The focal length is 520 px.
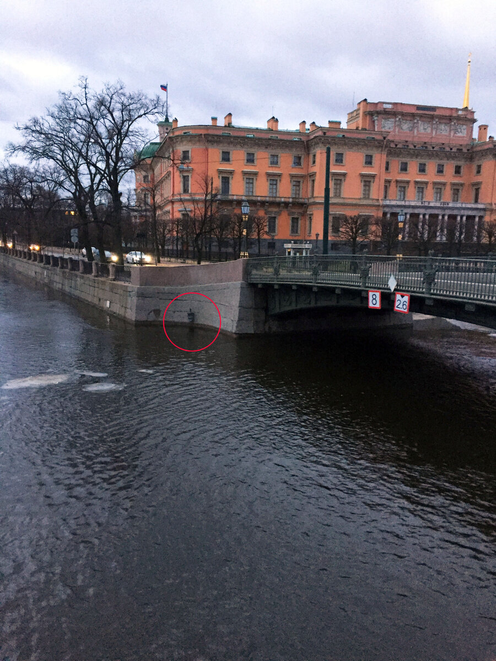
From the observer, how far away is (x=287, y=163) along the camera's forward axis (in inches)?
2640

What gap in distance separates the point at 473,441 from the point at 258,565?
23.8 feet

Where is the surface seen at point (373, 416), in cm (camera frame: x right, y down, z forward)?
(352, 240, 1456)

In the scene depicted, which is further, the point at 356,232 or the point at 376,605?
the point at 356,232

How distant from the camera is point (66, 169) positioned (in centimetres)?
3934

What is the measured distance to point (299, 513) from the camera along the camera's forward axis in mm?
9492

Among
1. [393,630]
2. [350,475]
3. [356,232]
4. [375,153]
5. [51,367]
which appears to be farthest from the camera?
[375,153]

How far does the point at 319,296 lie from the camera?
21.9 meters

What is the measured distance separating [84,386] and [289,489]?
9019 millimetres

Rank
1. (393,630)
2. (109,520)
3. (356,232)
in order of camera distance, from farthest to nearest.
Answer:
(356,232), (109,520), (393,630)

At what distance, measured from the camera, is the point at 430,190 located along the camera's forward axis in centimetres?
7256

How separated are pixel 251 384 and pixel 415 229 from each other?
142 feet

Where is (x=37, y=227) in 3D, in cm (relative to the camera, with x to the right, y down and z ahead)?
(-2555, -1249, 6306)

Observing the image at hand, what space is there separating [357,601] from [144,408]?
29.0ft

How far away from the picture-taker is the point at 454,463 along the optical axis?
11.6 m

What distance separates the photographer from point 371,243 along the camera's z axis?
54.1 m

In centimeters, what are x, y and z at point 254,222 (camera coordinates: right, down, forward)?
(70, -1105, 5294)

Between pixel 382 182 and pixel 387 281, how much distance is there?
181 ft

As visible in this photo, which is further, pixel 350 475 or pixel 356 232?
pixel 356 232

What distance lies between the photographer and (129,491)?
33.5ft

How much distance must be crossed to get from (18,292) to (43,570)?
1542 inches

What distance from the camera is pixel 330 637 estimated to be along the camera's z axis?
264 inches

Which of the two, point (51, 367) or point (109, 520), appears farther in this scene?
point (51, 367)
